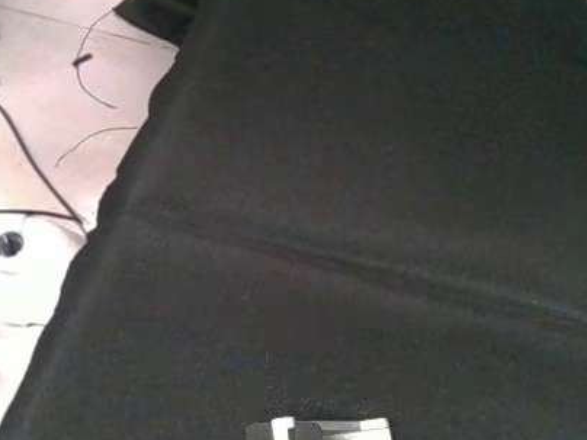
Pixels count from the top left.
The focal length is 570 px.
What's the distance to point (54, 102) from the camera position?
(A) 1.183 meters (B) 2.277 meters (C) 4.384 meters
(A) 1.183 meters
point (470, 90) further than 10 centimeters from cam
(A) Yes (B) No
(A) Yes
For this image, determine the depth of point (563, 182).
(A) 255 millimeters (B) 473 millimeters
(A) 255 millimeters
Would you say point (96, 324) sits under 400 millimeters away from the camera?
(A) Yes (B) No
(A) Yes
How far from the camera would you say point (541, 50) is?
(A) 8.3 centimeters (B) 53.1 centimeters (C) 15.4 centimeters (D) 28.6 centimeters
(D) 28.6 centimeters
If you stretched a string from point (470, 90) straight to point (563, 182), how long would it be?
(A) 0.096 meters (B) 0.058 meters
(B) 0.058 meters
